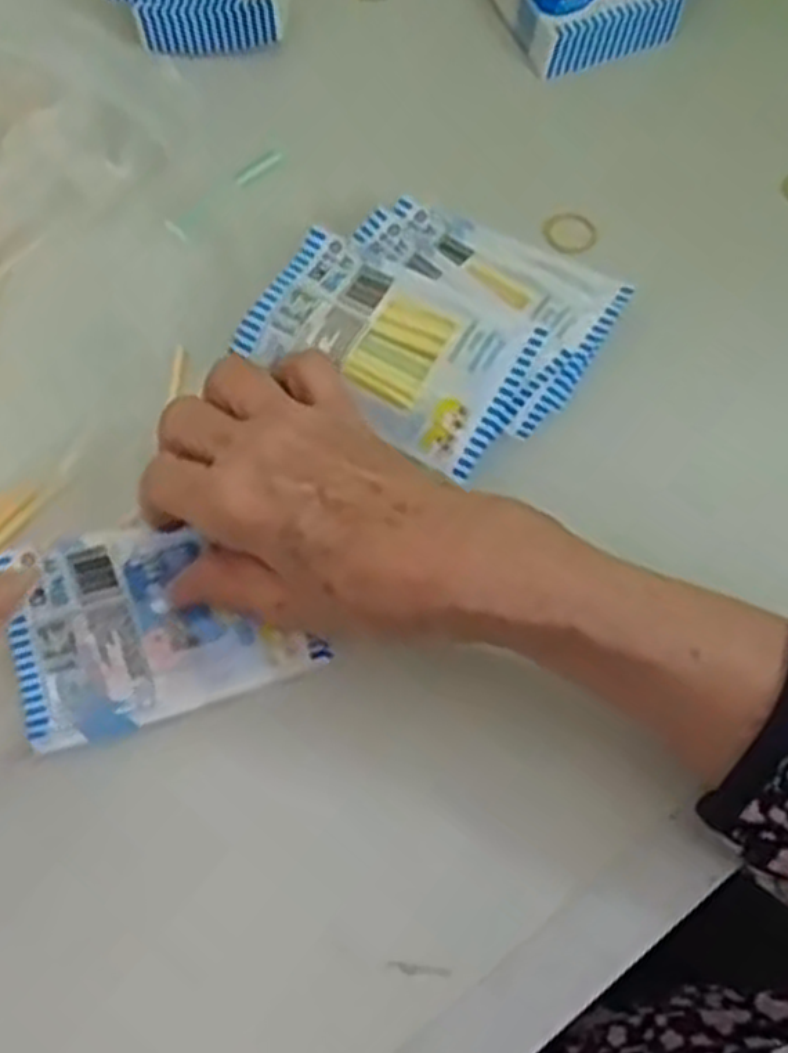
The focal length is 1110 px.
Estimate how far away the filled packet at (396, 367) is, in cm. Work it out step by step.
Endpoints: (264, 289), (509, 422)
Real span: about 10.6 cm
Span in the image = sqrt((509 - 264)^2 + (422 - 289)^2) = 279 px
Distance from the camera = focal length * real span / span in the image = 1110 * 10.6 / 279 = 42.2 cm
